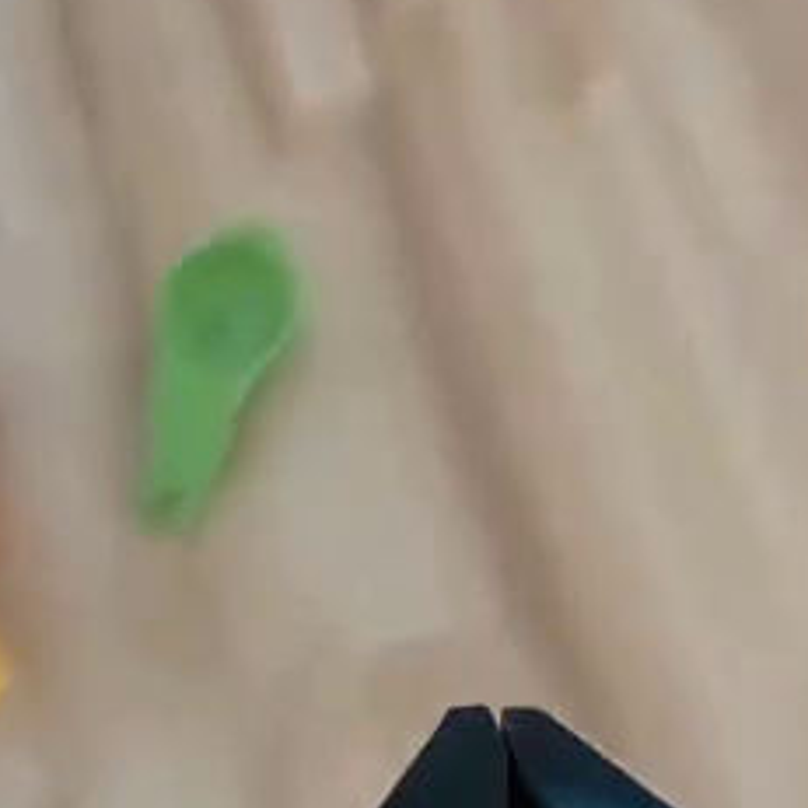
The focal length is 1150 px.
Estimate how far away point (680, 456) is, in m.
0.502
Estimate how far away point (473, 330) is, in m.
0.522
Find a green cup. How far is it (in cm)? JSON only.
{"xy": [215, 334], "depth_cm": 50.0}
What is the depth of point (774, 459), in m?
0.501
